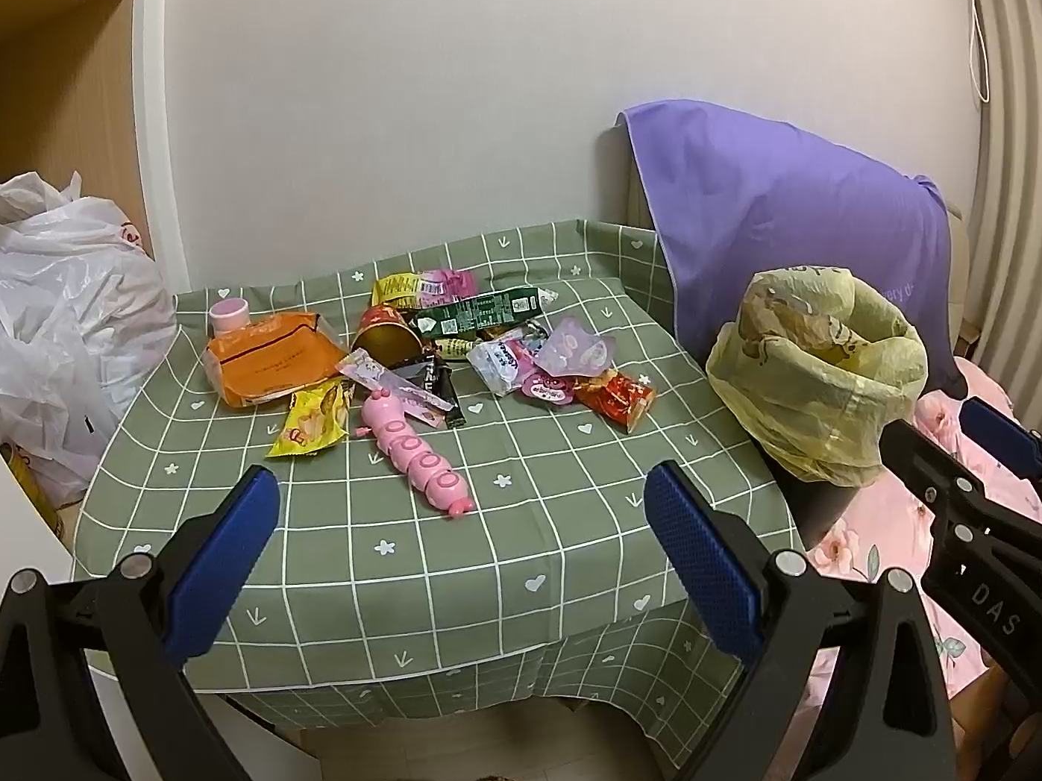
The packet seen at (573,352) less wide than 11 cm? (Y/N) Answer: Y
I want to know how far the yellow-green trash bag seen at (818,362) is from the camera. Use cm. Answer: 28.5 cm
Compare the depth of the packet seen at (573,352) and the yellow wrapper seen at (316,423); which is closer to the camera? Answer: the yellow wrapper
